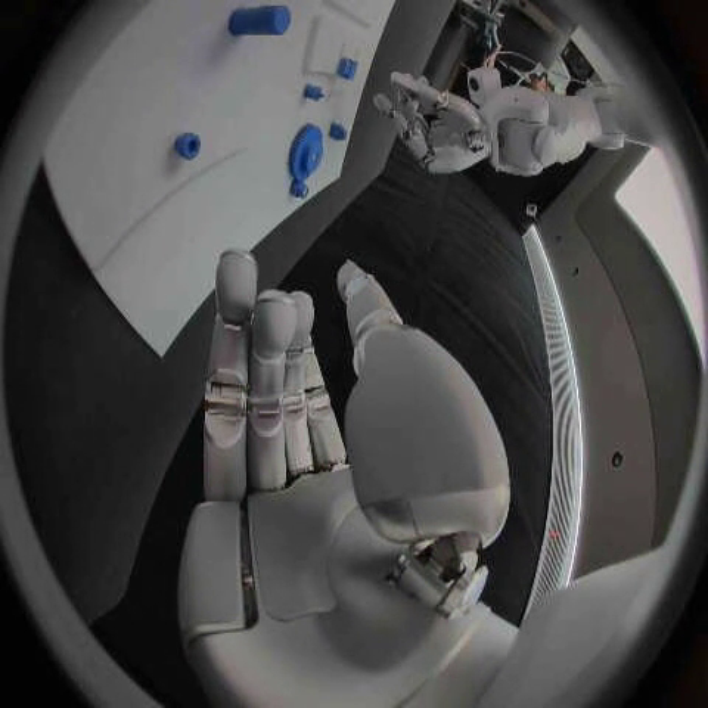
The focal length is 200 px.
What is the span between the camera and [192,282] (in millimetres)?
153

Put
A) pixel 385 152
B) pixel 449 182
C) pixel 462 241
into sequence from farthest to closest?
1. pixel 449 182
2. pixel 462 241
3. pixel 385 152

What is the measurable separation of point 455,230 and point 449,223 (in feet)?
0.214

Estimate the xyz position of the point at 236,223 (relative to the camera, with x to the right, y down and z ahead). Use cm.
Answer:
(-11.6, -11.0, 17.2)

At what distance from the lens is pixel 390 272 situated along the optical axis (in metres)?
0.917

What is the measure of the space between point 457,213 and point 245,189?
1904 mm

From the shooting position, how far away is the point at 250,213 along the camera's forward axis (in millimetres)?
183

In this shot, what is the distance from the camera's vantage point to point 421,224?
3.793ft

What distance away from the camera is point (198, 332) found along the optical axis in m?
0.205

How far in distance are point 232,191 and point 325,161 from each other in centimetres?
18.6

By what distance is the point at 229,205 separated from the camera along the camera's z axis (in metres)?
0.149

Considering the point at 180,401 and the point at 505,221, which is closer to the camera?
the point at 180,401

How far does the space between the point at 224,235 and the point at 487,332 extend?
4.205 ft

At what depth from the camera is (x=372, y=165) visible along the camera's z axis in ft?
1.655

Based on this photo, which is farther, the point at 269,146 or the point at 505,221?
the point at 505,221

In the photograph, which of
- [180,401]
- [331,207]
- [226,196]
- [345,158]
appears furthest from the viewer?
[331,207]

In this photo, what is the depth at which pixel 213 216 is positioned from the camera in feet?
0.449

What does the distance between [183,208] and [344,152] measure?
30.8 cm

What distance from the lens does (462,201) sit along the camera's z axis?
5.294ft

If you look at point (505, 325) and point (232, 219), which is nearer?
point (232, 219)

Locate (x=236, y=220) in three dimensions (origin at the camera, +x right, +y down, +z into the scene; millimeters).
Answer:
(-115, -111, 170)

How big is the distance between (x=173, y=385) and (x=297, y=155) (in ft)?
0.878

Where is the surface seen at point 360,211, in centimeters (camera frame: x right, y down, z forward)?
(7.4, -64.6, 101.7)
